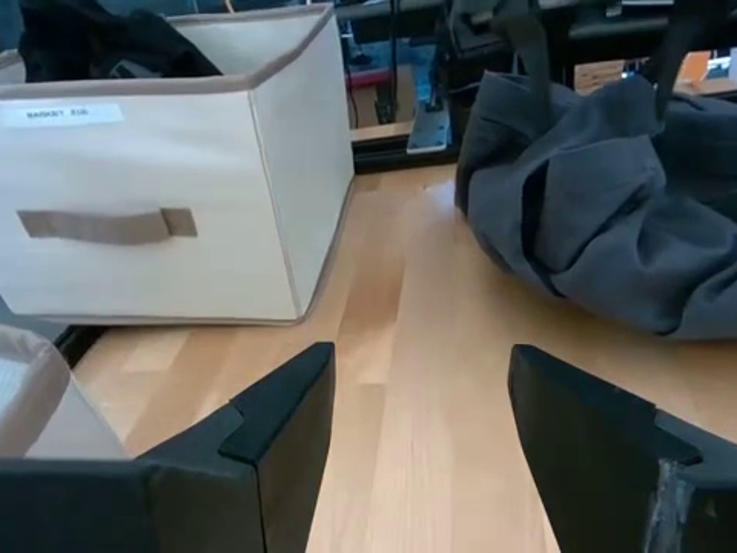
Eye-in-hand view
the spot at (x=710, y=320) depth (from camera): 12 inches.
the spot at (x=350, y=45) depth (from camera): 40 inches.
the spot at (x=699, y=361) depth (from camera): 13 inches.
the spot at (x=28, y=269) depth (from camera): 17 inches.
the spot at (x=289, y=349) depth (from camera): 16 inches.
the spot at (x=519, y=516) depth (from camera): 11 inches.
